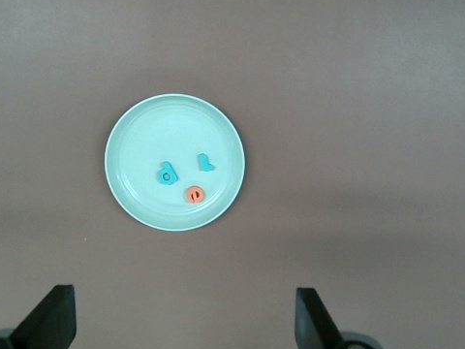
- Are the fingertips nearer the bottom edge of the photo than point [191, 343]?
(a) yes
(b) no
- (b)
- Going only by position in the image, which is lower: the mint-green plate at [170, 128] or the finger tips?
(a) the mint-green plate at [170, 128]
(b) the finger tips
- (b)
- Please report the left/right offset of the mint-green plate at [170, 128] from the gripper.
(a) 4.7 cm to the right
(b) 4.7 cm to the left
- (b)
